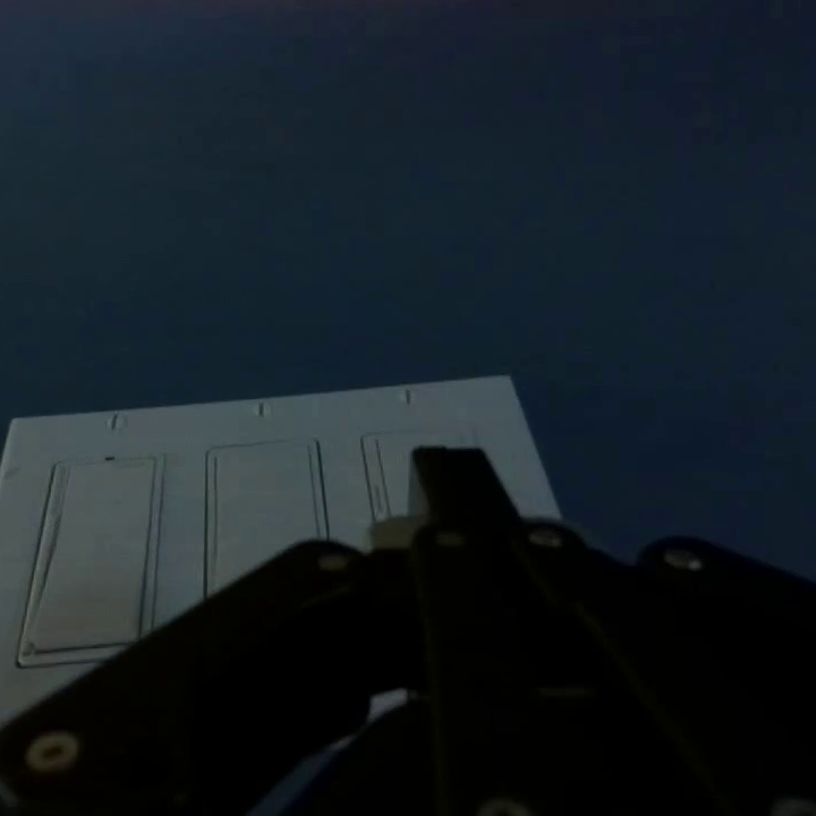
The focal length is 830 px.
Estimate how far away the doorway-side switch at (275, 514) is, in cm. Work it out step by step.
Real size ≈ 3.3 cm
Endpoints: (208, 519), (325, 511)
Apparent size = sqrt((325 - 208)^2 + (519 - 511)^2) = 117 px
Depth = focal length * real size / apparent size = 830 * 3.3 / 117 = 23.4 cm
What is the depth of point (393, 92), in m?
0.418
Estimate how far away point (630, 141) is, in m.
0.368
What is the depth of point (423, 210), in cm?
34.0
